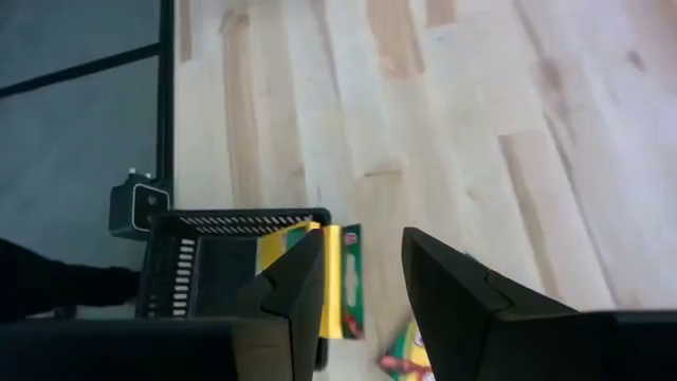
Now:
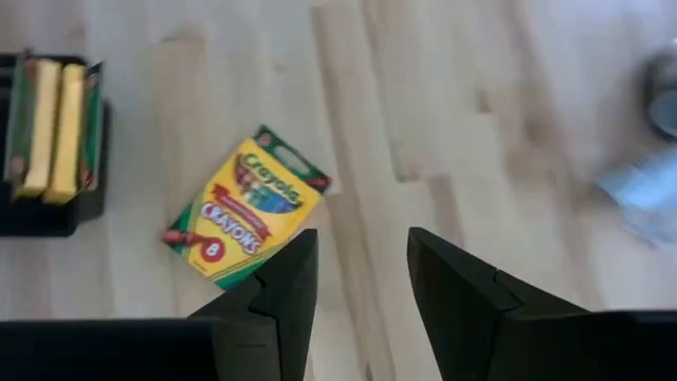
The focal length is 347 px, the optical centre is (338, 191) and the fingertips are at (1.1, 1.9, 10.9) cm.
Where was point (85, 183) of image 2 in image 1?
[355, 334]
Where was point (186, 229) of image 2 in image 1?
[402, 356]
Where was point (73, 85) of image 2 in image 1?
[335, 241]
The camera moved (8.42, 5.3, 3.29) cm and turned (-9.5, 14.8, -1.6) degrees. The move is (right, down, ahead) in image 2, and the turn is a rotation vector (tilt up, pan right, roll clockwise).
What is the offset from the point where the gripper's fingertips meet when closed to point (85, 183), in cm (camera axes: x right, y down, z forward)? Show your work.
Match in image 1: (355, 334)
Lens distortion: small
With the camera's turn undone = (355, 334) rotated by (9.5, -14.8, 1.6) degrees = (262, 272)
Disparity in x = 262 - 85 = 177 px
Pixels from centre = 262 - 338 = -76 px
Depth = (focal length · move right - pixels from centre · move ahead) / disparity = (347 · 8.42 - (-76) · 3.29) / 177 = (2921.74 - (-250.04)) / 177 = 3171.78 / 177 = 17.9 cm
Right of the camera = (x - centre x) · depth / focal length = (85 - 338) · 17.9 / 347 = -13.1 cm
Down from the camera = (y - centre y) · depth / focal length = (183 - 191) · 17.9 / 347 = -0.4 cm
From the fingertips = (right, down, depth) - fingertips = (-13.1, -0.4, 17.9) - (1.1, 1.9, 10.9) = (-14.2, -2.3, 7.0) cm
If I closed now, would that point be between the fingertips? no
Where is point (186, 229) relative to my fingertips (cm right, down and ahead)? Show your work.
Match in image 1: (402, 356)
Lens distortion: small
With the camera's turn undone = (402, 356) rotated by (9.5, -14.8, 1.6) degrees = (307, 289)
Disparity in x = 307 - 186 = 121 px
Pixels from centre = 307 - 338 = -31 px
Depth = (focal length · move right - pixels from centre · move ahead) / disparity = (347 · 8.42 - (-31) · 3.29) / 121 = (2921.74 - (-101.99)) / 121 = 3023.73 / 121 = 25.0 cm
Right of the camera = (x - centre x) · depth / focal length = (186 - 338) · 25.0 / 347 = -11.0 cm
Down from the camera = (y - centre y) · depth / focal length = (229 - 191) · 25.0 / 347 = 2.7 cm
From the fingertips = (right, down, depth) - fingertips = (-11.0, 2.7, 25.0) - (1.1, 1.9, 10.9) = (-12.1, 0.8, 14.1) cm
If I closed now, would that point be between the fingertips? no
